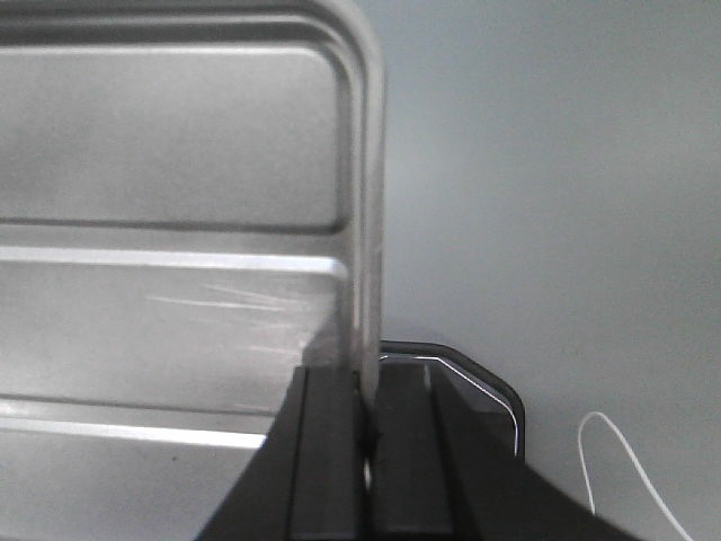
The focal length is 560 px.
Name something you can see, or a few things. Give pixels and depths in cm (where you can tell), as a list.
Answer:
- thin white cable (639, 468)
- silver tray (169, 304): 13.8 cm

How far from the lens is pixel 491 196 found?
2.991 ft

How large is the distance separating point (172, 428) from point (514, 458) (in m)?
0.097

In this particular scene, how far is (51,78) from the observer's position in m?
0.130

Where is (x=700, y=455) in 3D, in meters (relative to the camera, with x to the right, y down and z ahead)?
(0.598, 0.359, 0.979)

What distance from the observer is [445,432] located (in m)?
0.089

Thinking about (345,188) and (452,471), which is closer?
(452,471)

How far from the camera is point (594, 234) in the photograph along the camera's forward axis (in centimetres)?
98.8

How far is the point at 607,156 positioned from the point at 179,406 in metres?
1.000

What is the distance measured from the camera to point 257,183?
132mm

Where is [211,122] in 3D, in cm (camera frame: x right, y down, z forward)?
(-3.5, -3.0, 12.9)

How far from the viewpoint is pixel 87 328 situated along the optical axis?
0.463 ft

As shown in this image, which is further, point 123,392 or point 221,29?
point 123,392

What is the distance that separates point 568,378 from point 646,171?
1.297 feet

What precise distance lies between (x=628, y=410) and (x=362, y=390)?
0.988 metres

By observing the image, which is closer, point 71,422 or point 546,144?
point 71,422

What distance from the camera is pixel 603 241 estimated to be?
38.92 inches

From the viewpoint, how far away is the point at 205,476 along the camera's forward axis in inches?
5.83
